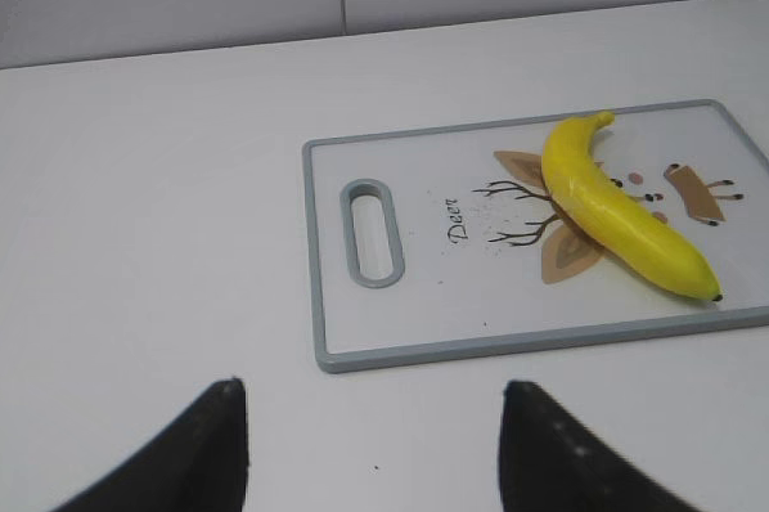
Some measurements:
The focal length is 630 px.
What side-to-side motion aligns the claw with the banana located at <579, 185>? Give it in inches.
My estimate is 5.9 inches to the right.
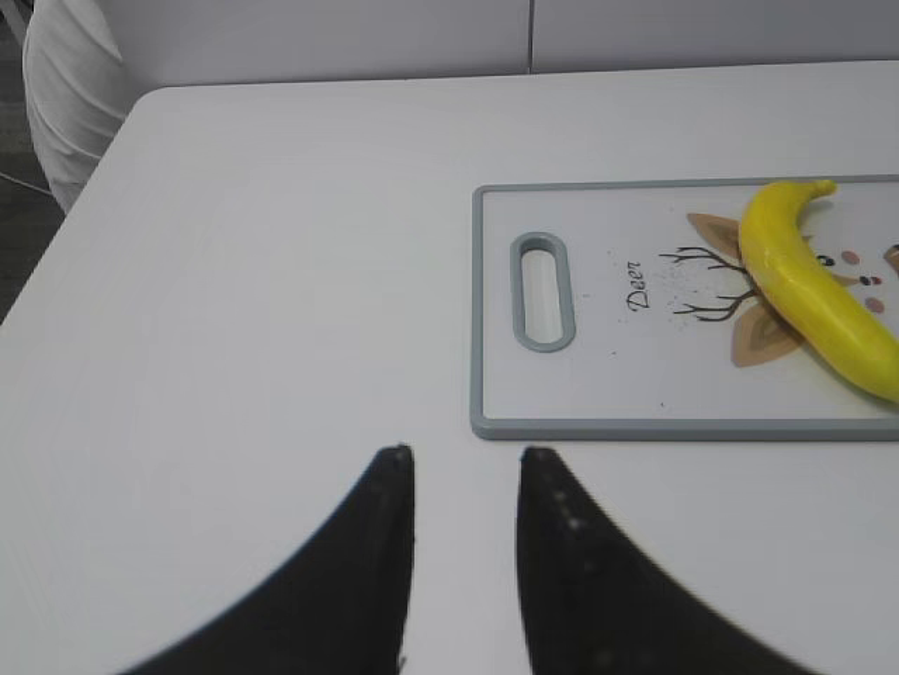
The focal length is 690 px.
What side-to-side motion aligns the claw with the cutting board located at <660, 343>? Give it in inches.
My estimate is 4.9 inches to the right.
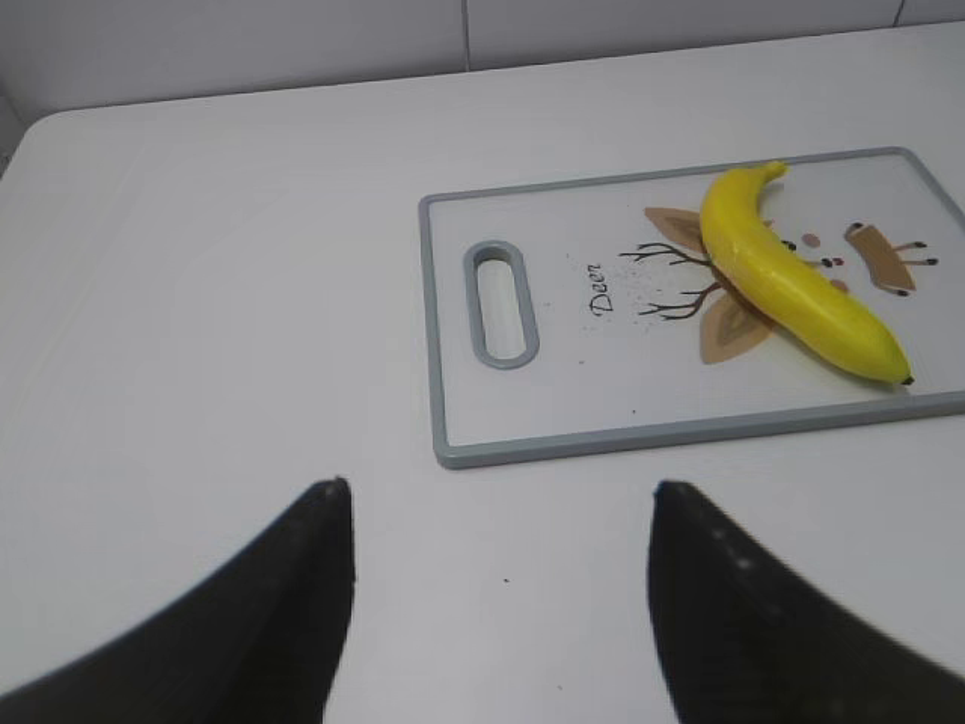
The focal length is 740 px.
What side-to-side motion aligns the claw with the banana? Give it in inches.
My estimate is 7.1 inches to the right.
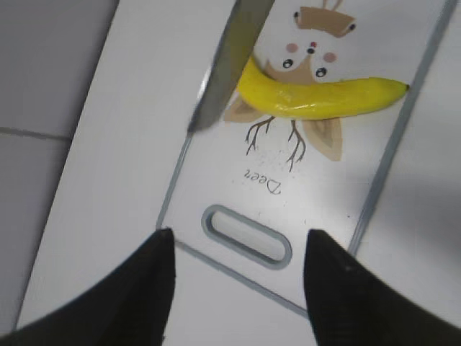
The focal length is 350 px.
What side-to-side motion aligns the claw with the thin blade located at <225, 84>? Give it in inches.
My estimate is 0.5 inches to the left.
